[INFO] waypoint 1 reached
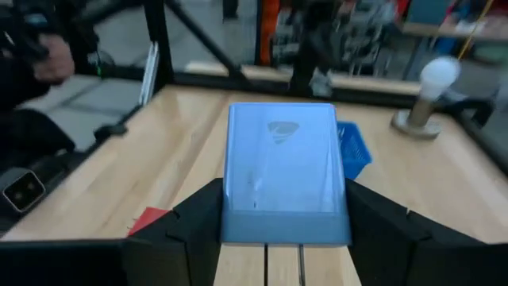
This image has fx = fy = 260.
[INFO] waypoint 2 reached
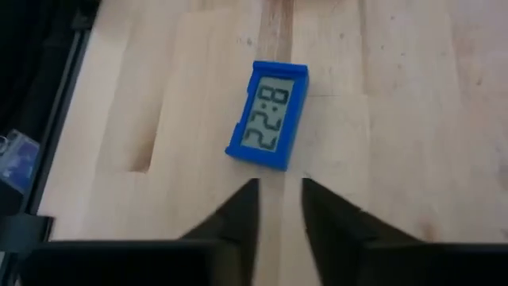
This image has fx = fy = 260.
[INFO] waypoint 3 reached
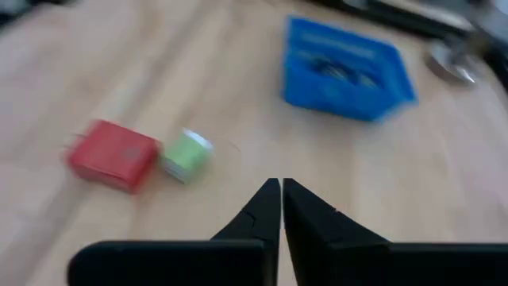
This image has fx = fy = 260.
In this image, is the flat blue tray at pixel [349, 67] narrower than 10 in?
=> Yep.
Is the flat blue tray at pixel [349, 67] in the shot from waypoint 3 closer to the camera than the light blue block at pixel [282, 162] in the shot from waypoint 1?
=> Nope.
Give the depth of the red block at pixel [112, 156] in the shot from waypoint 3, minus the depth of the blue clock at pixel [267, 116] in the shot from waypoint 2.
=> 1.9 in.
